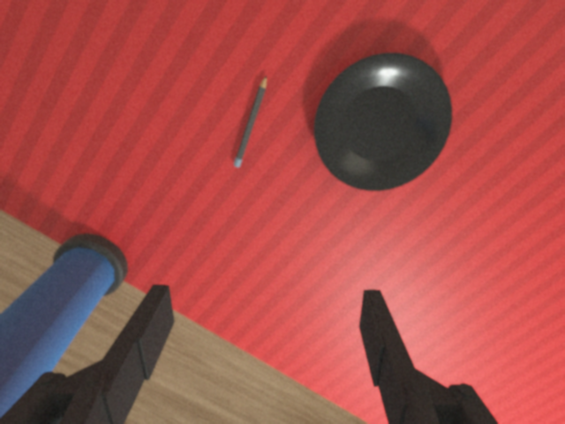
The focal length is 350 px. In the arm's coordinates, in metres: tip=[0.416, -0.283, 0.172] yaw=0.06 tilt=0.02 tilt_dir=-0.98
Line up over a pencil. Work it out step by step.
Pencil: at (250, 123)
Where the gripper would land: (278, 153)
Offset right in the picture ≈ -0.031 m
Offset up in the picture ≈ 0.037 m
Picture right, in the arm's axes = (cos(yaw), sin(yaw)) = (cos(0.06), sin(0.06)) = (0.998, 0.060)
Picture up, in the arm's axes = (-sin(yaw), cos(yaw)) = (-0.060, 0.998)
Move = offset right × picture right + offset up × picture up = -0.031 × (0.998, 0.060) + 0.037 × (-0.060, 0.998) = (-0.033, 0.035) m
Goal = tip + move = (0.416, -0.283) + (-0.033, 0.035) = (0.383, -0.248) m
Length of the move = √((-0.033)² + 0.035²) = 0.048 m
Already lined up (within 0.02 m)? 0.048 ≥ 0.02, so no
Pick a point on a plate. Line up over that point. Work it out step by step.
Plate: at (383, 121)
Where the gripper would land: (278, 153)
Offset right in the picture ≈ 0.116 m
Offset up in the picture ≈ 0.039 m
Picture right, in the arm's axes = (cos(yaw), sin(yaw)) = (cos(0.06), sin(0.06)) = (0.998, 0.060)
Picture up, in the arm's axes = (-sin(yaw), cos(yaw)) = (-0.060, 0.998)
Move = offset right × picture right + offset up × picture up = 0.116 × (0.998, 0.060) + 0.039 × (-0.060, 0.998) = (0.113, 0.046) m
Goal = tip + move = (0.416, -0.283) + (0.113, 0.046) = (0.529, -0.237) m
Length of the move = √(0.113² + 0.046²) = 0.122 m
Already lined up (within 0.02 m)? 0.122 ≥ 0.02, so no
